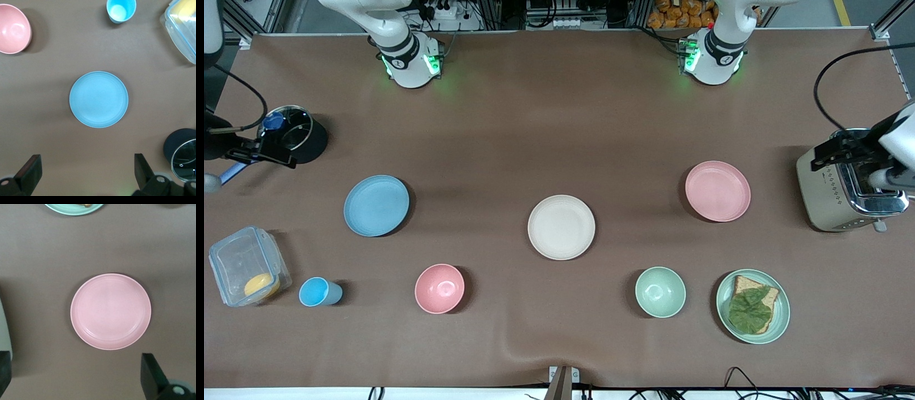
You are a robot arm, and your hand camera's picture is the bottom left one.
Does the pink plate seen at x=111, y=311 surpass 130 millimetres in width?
yes
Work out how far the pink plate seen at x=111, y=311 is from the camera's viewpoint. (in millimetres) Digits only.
563
